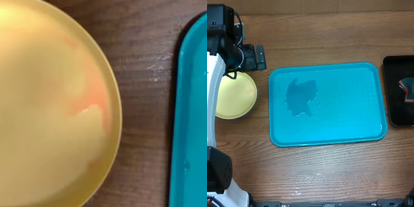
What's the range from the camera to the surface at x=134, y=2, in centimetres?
28.5 centimeters
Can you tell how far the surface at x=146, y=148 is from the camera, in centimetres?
30.1 centimeters
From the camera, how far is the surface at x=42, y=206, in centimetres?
30.1 centimeters
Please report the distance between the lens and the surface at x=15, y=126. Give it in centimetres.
29.9 centimeters
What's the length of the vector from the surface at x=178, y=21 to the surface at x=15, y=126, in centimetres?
15.8 centimeters
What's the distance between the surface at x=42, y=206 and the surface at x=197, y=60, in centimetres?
17.4 centimeters
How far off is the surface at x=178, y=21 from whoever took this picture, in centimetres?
28.4 centimeters
